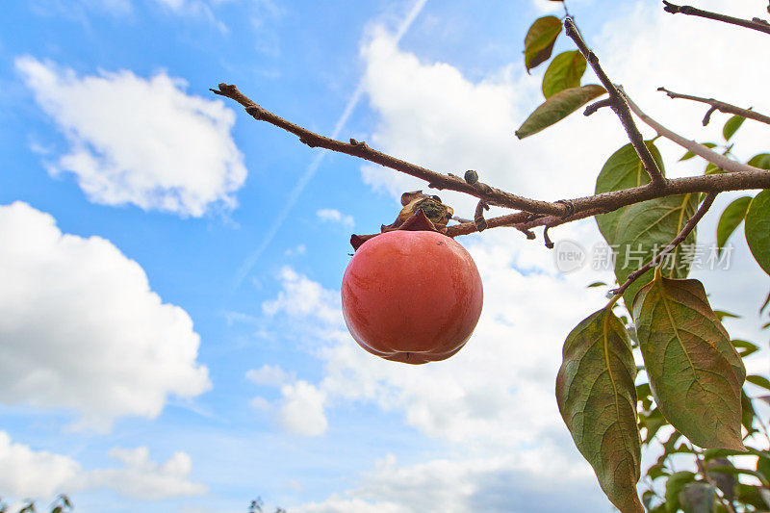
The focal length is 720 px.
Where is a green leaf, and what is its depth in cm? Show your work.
Location: (603, 404)
Edge pixels: (589, 316), (622, 510)
Apparent span = √((622 - 589)² + (510 - 316)²) = 197 px
Physical span ≈ 10.5 cm
Distance from the camera = focal length · physical span / apparent span = 720 · 10.5 / 197 = 38.4 cm
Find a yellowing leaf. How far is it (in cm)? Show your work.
Location: (689, 361)
Edge pixels: (656, 272), (724, 448)
Apparent span = √((724 - 656)² + (448 - 272)²) = 189 px
Physical span ≈ 9.9 cm
Distance from the camera = focal length · physical span / apparent span = 720 · 9.9 / 189 = 37.7 cm
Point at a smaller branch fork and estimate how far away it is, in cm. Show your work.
Location: (618, 106)
Edge pixels: (568, 17), (662, 183)
Apparent span = √((662 - 568)² + (183 - 17)²) = 191 px
Physical span ≈ 8.8 cm
Distance from the camera = focal length · physical span / apparent span = 720 · 8.8 / 191 = 33.2 cm
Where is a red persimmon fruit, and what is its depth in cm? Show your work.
Location: (411, 296)
Edge pixels: (342, 291), (482, 301)
Apparent span = √((482 - 342)² + (301 - 291)²) = 140 px
Physical span ≈ 7.0 cm
Distance from the camera = focal length · physical span / apparent span = 720 · 7.0 / 140 = 36.0 cm
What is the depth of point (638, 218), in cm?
46.8
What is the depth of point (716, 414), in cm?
36.2
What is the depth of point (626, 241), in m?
0.466
